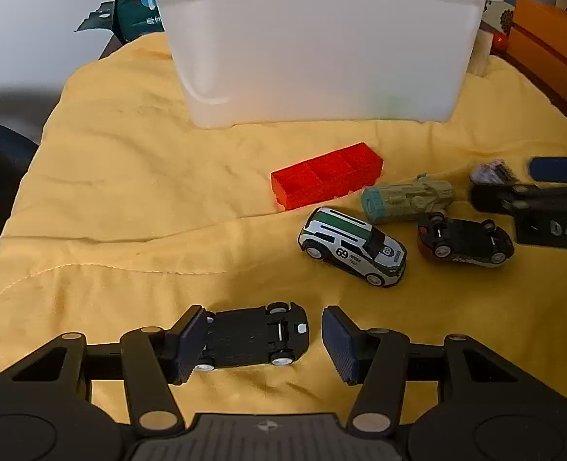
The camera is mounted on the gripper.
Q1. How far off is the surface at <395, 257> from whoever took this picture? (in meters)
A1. about 0.195 meters

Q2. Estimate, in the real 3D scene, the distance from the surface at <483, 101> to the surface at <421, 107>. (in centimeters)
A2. about 10.5 centimeters

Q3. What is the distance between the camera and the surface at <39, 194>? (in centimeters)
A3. about 25.6 centimeters

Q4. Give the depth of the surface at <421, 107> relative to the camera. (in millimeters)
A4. about 285 millimeters

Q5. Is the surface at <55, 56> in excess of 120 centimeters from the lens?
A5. no

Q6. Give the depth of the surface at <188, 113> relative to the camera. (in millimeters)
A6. about 293 millimeters

